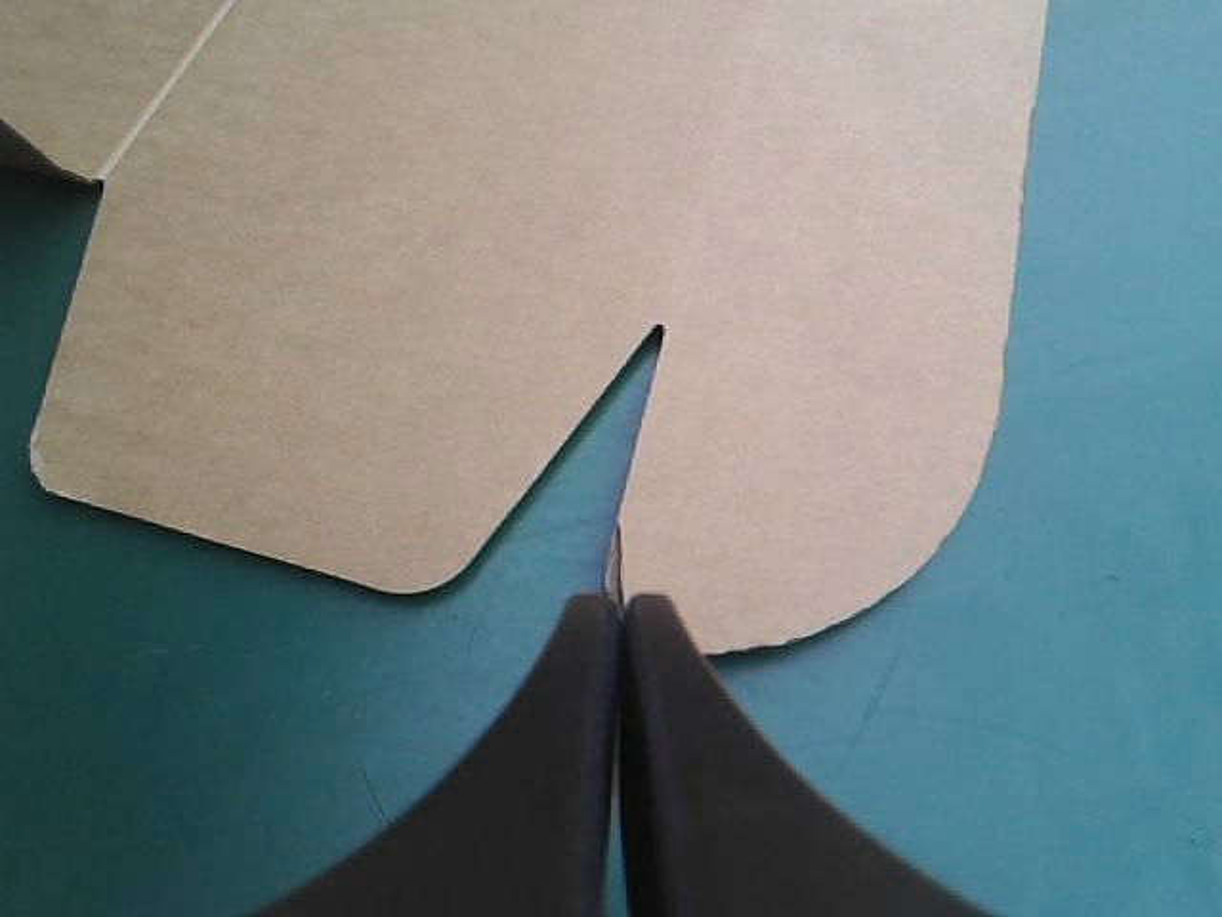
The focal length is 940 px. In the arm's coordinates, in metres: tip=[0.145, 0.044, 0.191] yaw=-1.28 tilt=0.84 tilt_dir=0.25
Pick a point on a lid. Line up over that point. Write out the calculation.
Lid: pixel (480, 251)
Where the gripper would land: (589, 770)
Offset right in the picture ≈ -0.036 m
Offset up in the picture ≈ 0.145 m
Picture right, in the arm's axes = (cos(yaw), sin(yaw)) = (cos(-1.28), sin(-1.28)) = (0.287, -0.958)
Picture up, in the arm's axes = (-sin(yaw), cos(yaw)) = (0.958, 0.287)
Move = offset right · picture right + offset up · picture up = -0.036 · (0.287, -0.958) + 0.145 · (0.958, 0.287) = (0.129, 0.076) m
Goal = tip + move = (0.145, 0.044) + (0.129, 0.076) = (0.274, 0.120) m
Length of the move = √(0.129² + 0.076²) = 0.150 m
Lined up to begin with (within 0.02 m)? 0.150 ≥ 0.02, so no
